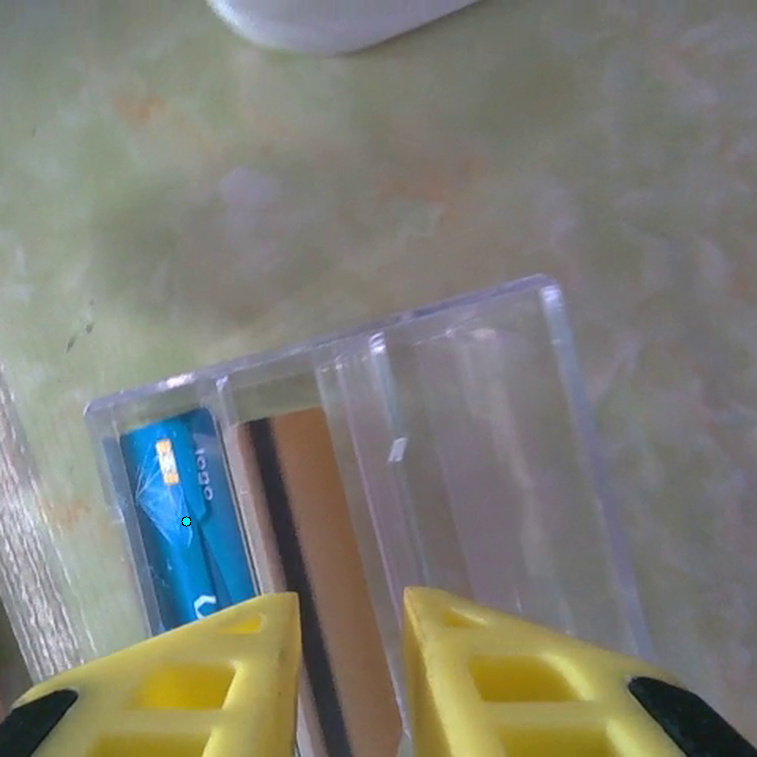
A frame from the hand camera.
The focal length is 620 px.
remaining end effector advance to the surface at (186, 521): 0.051 m
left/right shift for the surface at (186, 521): left by 0.039 m
